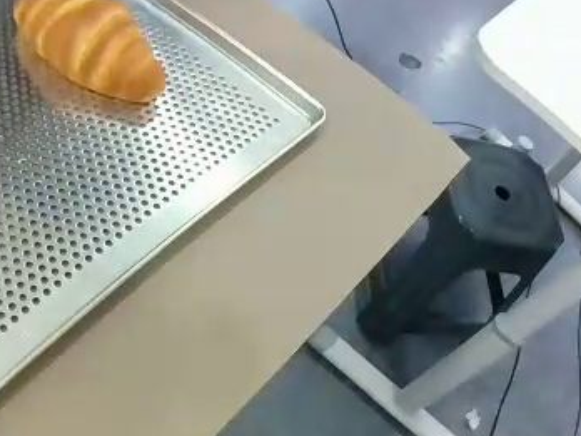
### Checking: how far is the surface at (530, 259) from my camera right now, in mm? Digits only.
1145

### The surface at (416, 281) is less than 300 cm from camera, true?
Yes

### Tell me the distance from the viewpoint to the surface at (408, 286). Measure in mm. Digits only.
1262

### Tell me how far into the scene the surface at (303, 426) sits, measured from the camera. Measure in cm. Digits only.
123.0

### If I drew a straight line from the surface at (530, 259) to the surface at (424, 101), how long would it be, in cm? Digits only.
91.7

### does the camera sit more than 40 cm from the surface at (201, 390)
No

